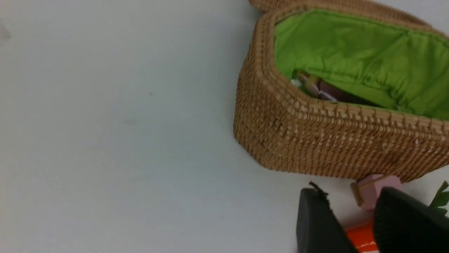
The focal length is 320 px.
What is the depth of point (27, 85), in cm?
39.5
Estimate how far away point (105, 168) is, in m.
0.355
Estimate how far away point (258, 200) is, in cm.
36.8
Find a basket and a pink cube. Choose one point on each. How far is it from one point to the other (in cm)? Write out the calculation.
Basket: at (306, 135), depth ≈ 31.7 cm
Pink cube: at (370, 190), depth ≈ 37.1 cm
Gap across the image ≈ 10.9 cm
Depth gap = 37.1 - 31.7 = 5.4 cm
Distance = √(gap across the image² + depth gap²) = √(10.9² + 5.4²) = 12.2 cm
